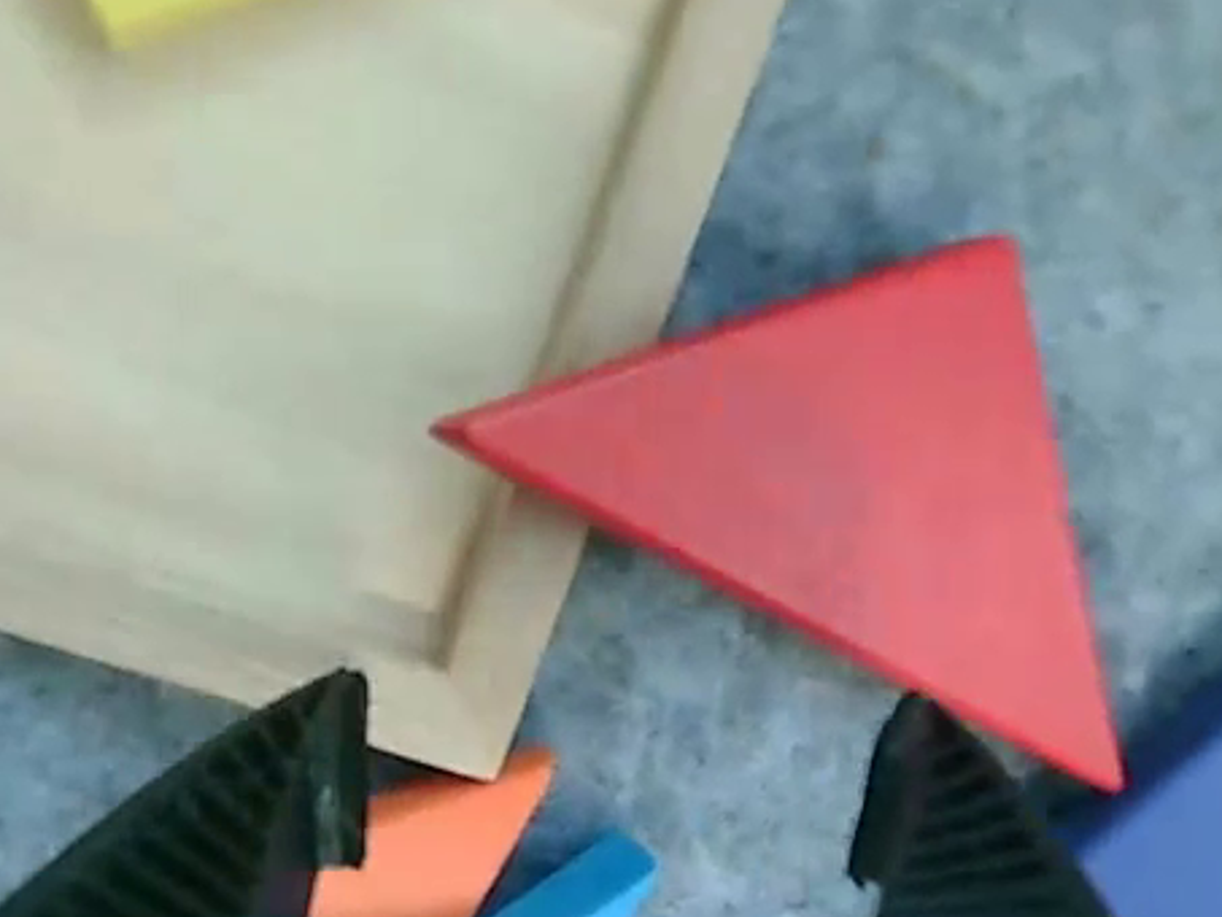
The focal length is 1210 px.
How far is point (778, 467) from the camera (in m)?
0.125
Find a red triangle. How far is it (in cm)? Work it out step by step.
Position in the image: (837, 454)
Edges: (774, 614), (969, 244)
Size in the image = sqrt((969 - 774)^2 + (614 - 244)^2) = 418 px
Real size ≈ 4.5 cm
Depth = focal length * real size / size in the image = 1210 * 4.5 / 418 = 13.0 cm
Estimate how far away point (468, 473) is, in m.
0.133
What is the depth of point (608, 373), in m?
0.120
